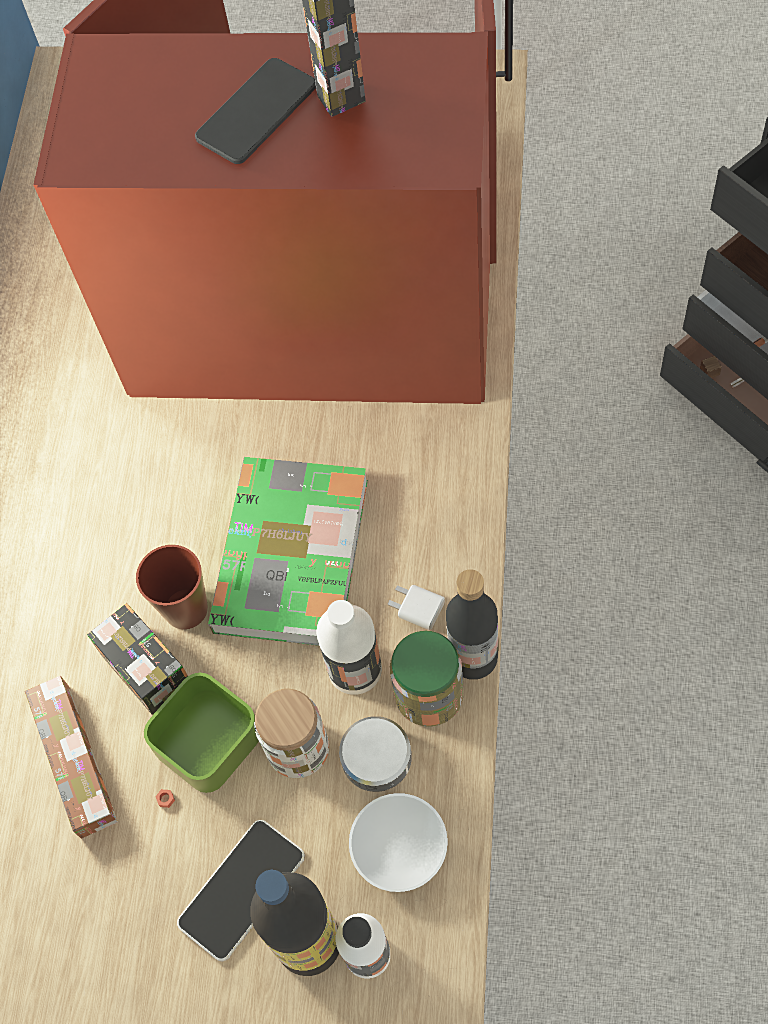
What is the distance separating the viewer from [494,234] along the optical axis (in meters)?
1.98

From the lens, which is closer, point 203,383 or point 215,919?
point 215,919

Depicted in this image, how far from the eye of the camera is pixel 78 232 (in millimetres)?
1655

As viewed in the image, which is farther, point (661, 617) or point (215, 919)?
point (661, 617)

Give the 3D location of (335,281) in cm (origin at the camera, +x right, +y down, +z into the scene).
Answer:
(-5.8, -27.4, 170.9)

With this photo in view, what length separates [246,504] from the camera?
6.104ft

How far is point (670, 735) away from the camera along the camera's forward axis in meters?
2.53

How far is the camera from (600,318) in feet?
9.60

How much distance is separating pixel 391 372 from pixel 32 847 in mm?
744

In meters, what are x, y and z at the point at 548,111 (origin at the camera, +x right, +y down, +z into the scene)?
(0.364, -0.887, 3.179)

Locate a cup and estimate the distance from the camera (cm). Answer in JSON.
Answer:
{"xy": [173, 583], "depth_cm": 182.6}

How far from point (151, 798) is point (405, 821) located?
0.31 m

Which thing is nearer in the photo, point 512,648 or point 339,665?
point 339,665

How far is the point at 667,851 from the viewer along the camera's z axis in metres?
2.44

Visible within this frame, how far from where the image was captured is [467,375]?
1.88 meters

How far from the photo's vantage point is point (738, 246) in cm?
262.3

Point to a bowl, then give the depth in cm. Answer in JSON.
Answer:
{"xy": [398, 842], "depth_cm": 168.0}

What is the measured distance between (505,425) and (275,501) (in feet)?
1.07

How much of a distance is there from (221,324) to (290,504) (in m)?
0.25
